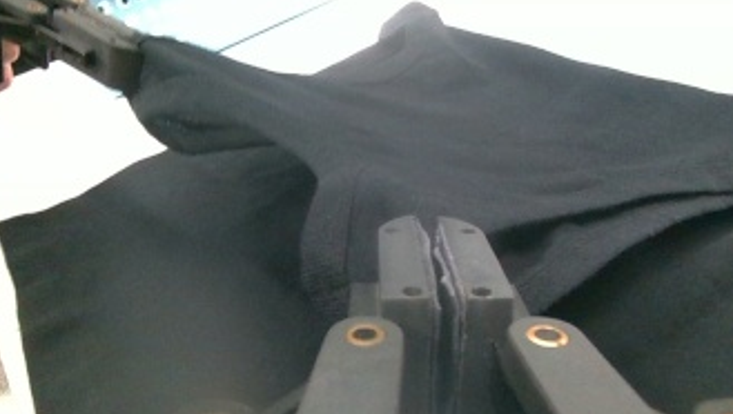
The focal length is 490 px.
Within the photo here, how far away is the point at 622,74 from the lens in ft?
0.86

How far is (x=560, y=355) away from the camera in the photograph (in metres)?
0.06

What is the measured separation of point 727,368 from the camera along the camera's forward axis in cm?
16.1

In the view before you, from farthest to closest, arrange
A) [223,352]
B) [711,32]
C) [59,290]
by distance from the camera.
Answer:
[711,32] > [59,290] > [223,352]

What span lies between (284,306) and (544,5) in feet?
1.20

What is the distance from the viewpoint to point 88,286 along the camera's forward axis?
0.843ft

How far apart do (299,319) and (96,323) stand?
0.334ft

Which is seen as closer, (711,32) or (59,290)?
(59,290)

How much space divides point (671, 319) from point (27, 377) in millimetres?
275

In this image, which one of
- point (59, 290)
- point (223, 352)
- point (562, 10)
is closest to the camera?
point (223, 352)

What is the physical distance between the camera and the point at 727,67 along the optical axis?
31.7 cm

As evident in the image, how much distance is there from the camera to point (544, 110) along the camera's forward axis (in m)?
0.26

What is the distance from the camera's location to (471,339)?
7.9 centimetres

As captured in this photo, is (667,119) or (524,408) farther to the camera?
(667,119)

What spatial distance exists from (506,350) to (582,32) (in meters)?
0.39

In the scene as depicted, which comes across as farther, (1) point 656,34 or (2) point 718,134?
(1) point 656,34

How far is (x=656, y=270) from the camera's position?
0.611 feet

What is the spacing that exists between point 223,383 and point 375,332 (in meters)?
0.15

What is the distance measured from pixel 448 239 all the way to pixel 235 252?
18.3cm

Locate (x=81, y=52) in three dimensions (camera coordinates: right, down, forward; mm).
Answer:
(-128, -69, 222)

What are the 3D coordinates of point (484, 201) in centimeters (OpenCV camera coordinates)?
(5.1, -0.2, 20.7)

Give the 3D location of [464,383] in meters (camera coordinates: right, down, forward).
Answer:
(0.017, 0.030, 0.081)

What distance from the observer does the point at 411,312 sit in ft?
0.26
